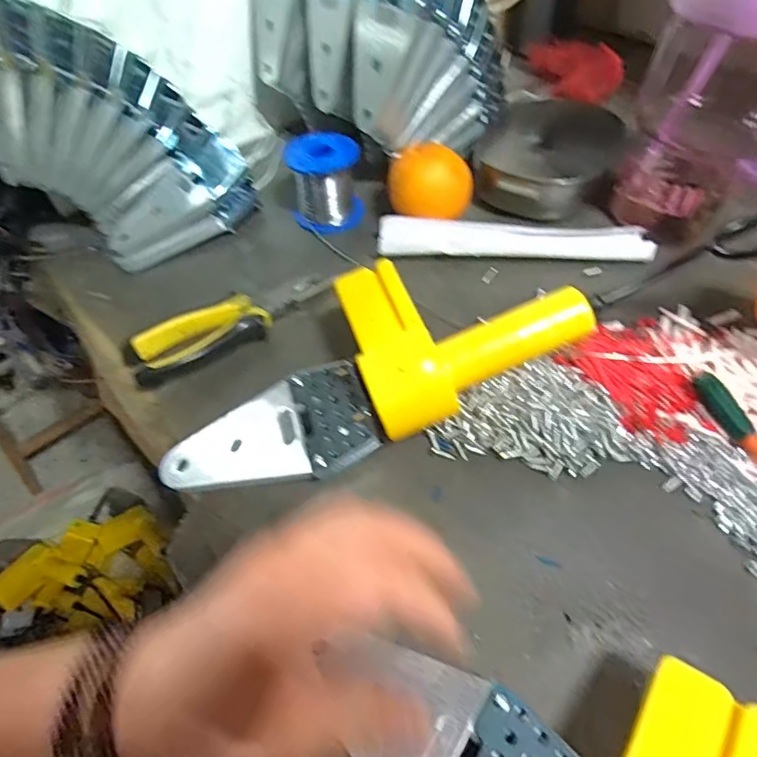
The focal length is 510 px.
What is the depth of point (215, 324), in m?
0.39
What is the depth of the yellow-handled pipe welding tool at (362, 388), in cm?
33.4
